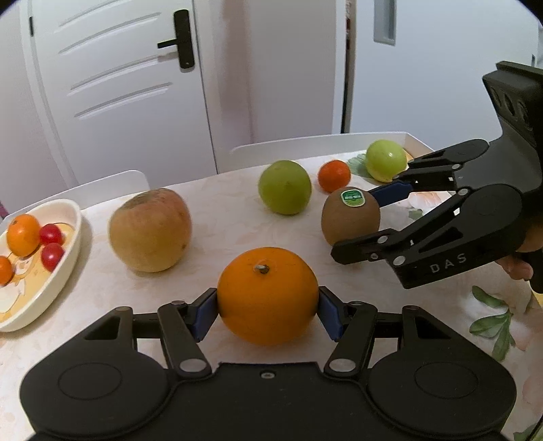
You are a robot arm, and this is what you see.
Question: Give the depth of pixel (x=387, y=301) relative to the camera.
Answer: It's 17.7 centimetres away.

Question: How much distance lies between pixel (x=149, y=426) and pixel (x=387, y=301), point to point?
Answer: About 18.3 centimetres.

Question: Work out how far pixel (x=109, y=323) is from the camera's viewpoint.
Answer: Estimated at 8.0 centimetres.

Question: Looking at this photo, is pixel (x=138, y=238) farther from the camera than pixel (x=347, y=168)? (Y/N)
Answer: N.

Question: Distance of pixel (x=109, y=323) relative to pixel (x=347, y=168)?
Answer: 26.6 centimetres or so.

